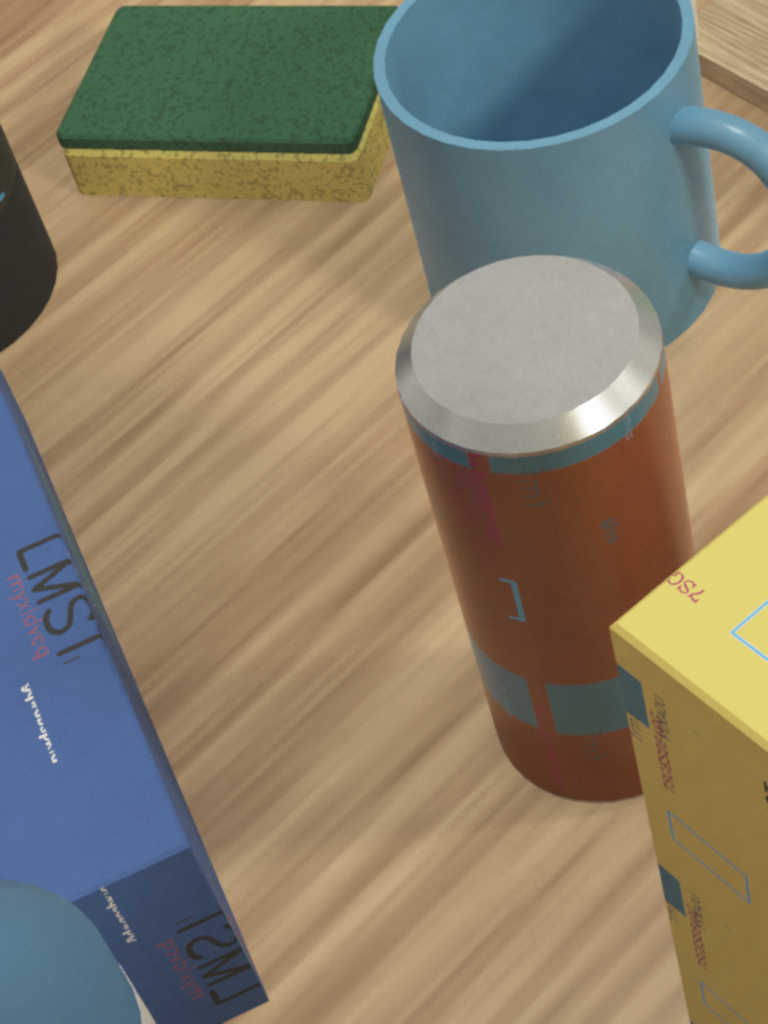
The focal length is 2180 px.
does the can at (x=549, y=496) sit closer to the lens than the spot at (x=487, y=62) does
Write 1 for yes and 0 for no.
1
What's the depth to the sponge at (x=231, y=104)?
66.2cm
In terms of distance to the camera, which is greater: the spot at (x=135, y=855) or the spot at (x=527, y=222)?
the spot at (x=527, y=222)
